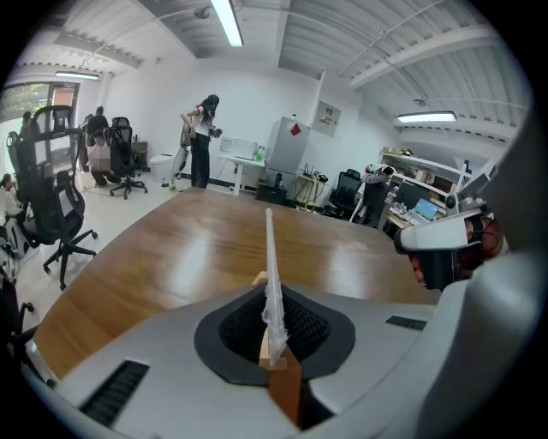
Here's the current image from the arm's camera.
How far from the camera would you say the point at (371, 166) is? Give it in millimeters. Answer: 1352 millimeters
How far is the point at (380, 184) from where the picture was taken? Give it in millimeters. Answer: 1306 millimeters
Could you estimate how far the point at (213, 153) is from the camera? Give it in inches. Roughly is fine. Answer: 94 inches
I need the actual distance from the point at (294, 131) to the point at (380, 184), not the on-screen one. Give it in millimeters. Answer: 1476 millimeters
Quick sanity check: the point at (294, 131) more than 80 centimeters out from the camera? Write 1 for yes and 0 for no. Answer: 1
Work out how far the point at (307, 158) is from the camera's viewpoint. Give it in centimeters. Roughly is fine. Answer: 238 centimeters
